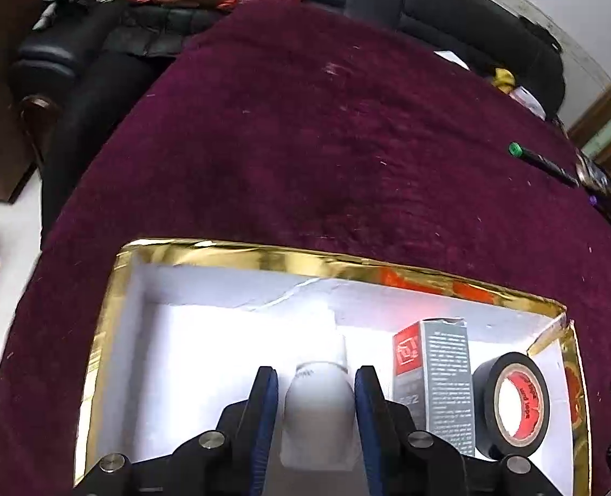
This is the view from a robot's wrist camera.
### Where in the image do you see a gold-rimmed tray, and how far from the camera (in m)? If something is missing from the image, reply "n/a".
<257, 255>, 0.116 meters

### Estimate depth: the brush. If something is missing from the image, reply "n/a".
n/a

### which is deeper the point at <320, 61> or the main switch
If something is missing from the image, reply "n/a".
n/a

